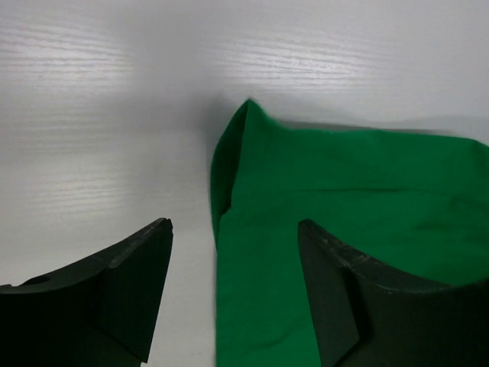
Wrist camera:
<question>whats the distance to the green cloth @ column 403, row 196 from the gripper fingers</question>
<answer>18.7 centimetres</answer>
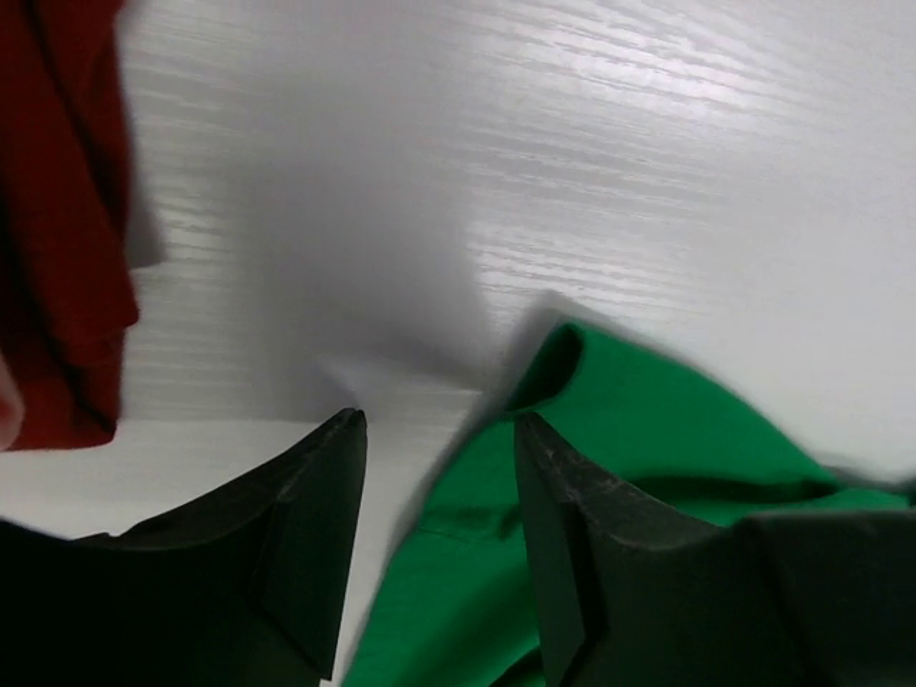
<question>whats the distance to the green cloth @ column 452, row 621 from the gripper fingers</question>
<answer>9.9 centimetres</answer>
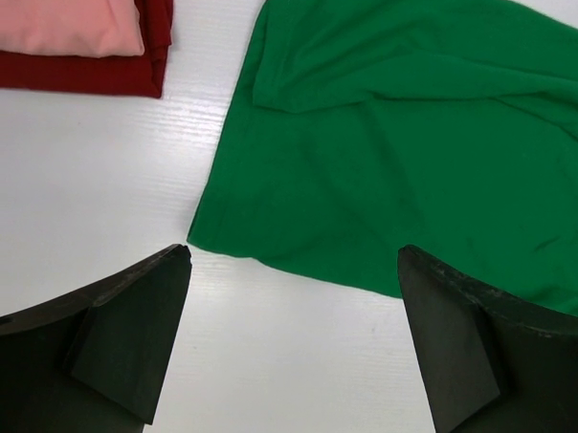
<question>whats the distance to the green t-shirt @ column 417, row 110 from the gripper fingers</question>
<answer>22.6 centimetres</answer>
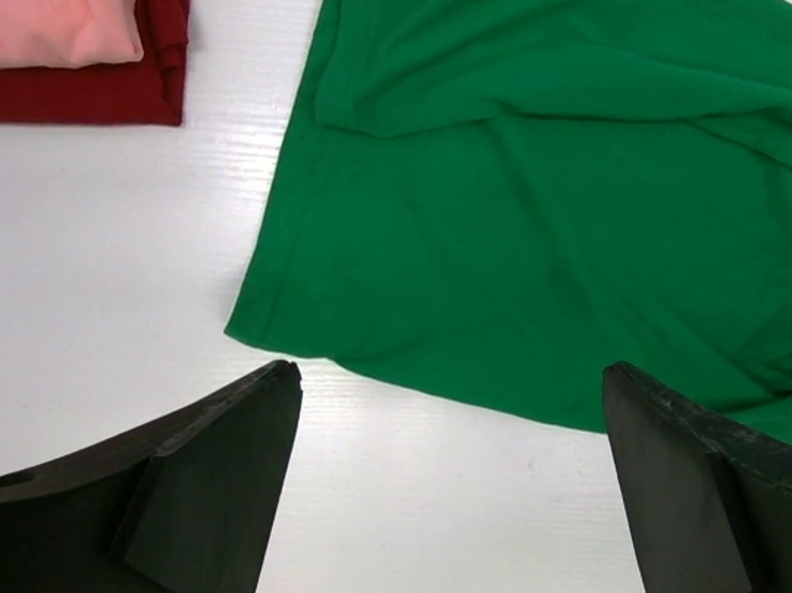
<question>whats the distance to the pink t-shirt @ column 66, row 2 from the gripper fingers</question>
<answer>25.9 centimetres</answer>
